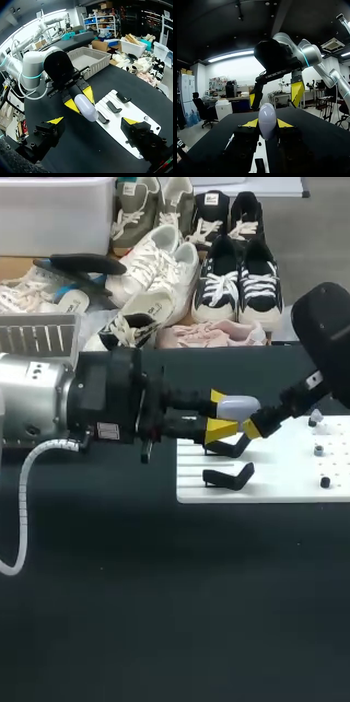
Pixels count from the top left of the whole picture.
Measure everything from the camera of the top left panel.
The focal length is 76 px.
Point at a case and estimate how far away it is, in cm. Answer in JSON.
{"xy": [85, 106], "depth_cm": 11.6}
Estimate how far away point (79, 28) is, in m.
2.533
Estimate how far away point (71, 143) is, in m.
0.233
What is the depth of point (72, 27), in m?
2.477
